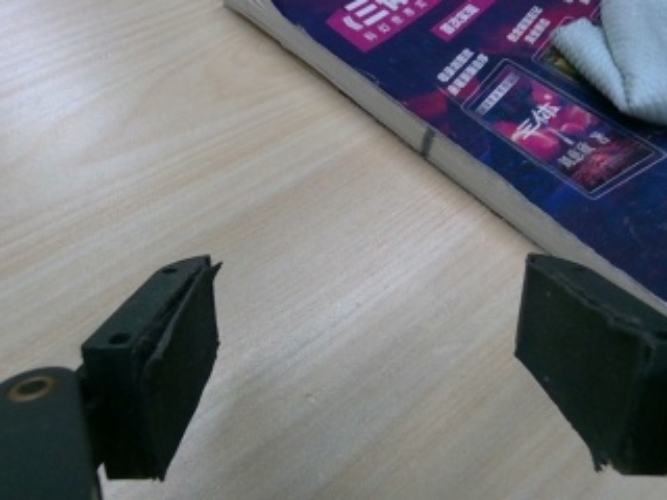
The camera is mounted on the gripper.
Q: the depth at the spot at (563, 128)?
A: 16.5 centimetres
Q: Which one's nearer, the spot at (482, 211) or the spot at (438, 351)?
A: the spot at (438, 351)
Q: is the spot at (299, 234) further away than 7 centimetres from cam
Answer yes or no.
A: yes
Q: Estimate, in the real 3D scene, the distance from the spot at (563, 128) to the spot at (126, 38).
A: 18.5 centimetres
Q: Could you figure out which of the spot at (486, 30) and the spot at (5, 192) is farther away?
A: the spot at (486, 30)
Q: What distance is the spot at (126, 38) from the camera at?
A: 19.8 centimetres
Q: Give me the direct distance from the spot at (299, 234) to the spot at (438, 351).
A: 5.7 centimetres
